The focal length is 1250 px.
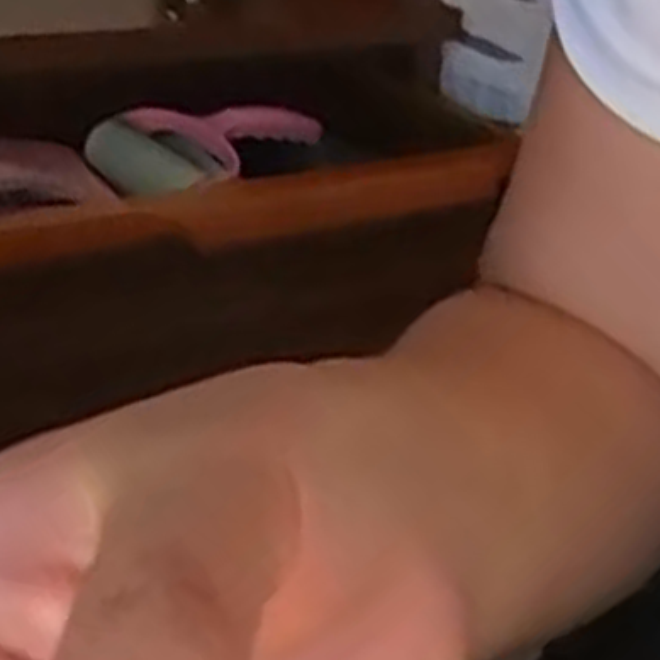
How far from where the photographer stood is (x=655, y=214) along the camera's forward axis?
0.987 feet

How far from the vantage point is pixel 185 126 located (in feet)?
3.020

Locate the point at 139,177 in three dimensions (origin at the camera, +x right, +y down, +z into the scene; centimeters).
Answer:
(-14.2, -11.4, 93.0)

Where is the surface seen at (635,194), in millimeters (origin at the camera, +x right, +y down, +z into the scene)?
(74, -33, 301)

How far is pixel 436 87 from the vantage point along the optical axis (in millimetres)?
1054

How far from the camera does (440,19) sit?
108.8 cm

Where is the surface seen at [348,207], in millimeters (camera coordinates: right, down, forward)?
(10, -68, 692)

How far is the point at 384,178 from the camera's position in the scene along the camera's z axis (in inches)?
28.02

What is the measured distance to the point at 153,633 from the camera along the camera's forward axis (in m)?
0.117

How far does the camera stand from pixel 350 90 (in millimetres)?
1010

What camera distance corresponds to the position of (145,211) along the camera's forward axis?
2.034 feet

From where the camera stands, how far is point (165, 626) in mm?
117
